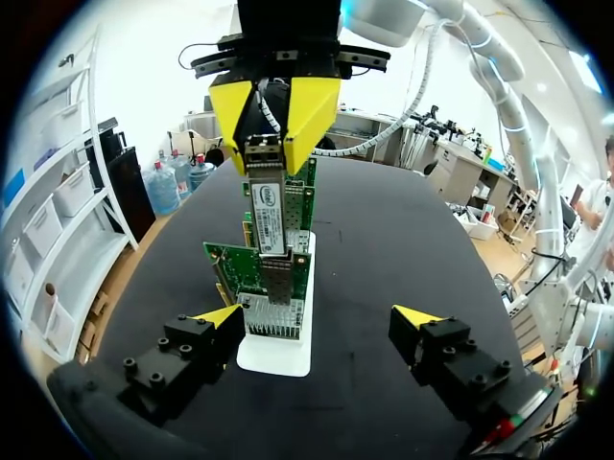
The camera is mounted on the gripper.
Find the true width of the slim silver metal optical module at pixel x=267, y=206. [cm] 1.5 cm.
